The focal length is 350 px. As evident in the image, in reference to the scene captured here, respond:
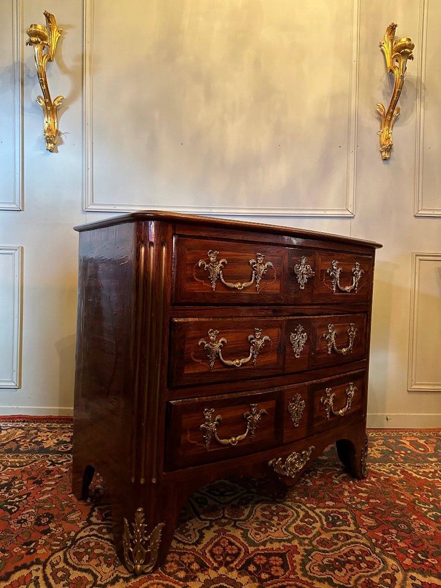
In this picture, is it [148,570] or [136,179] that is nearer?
[148,570]

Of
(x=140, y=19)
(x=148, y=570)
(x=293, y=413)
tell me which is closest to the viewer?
(x=148, y=570)

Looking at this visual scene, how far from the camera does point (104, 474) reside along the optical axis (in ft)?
3.59

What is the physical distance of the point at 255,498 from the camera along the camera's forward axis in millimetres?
1332

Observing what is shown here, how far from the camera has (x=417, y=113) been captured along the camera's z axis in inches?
79.6

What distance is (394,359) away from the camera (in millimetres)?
2072

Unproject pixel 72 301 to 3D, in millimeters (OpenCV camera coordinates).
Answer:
(-830, 43, 1986)

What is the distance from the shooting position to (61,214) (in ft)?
6.42

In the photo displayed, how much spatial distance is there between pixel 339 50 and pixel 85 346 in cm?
204

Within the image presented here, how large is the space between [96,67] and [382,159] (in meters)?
1.65

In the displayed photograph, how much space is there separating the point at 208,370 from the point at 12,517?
0.83m

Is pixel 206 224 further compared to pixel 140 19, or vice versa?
pixel 140 19

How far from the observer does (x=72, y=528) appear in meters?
1.12

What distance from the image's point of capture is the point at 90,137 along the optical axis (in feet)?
6.31

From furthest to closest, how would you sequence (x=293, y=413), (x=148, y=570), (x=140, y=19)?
1. (x=140, y=19)
2. (x=293, y=413)
3. (x=148, y=570)

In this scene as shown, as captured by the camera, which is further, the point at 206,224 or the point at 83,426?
the point at 83,426

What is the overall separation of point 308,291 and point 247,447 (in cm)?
55

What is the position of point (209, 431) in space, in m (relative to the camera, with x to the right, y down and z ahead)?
(-0.03, 0.40, 1.03)

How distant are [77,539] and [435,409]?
6.44ft

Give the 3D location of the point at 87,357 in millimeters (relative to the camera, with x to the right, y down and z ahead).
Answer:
(-442, 213, 1183)

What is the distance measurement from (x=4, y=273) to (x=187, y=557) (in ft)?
5.57

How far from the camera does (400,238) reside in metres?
2.04

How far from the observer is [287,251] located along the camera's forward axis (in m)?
1.17
